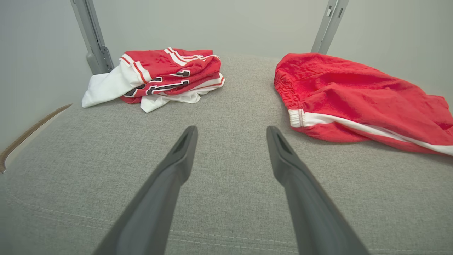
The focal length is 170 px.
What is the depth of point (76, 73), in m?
0.641
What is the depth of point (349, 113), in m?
0.241
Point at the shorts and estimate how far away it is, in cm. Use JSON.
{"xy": [354, 95], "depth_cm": 24.3}
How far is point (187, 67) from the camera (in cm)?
27.6
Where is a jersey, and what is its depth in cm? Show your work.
Pixel: (166, 72)
Edge pixels: (88, 86), (222, 74)
Span in the image = √((222 - 88)² + (86 - 74)²) = 135 px
Real span ≈ 22.3 cm
Distance = focal length · real span / span in the image = 170 · 22.3 / 135 = 28.1 cm
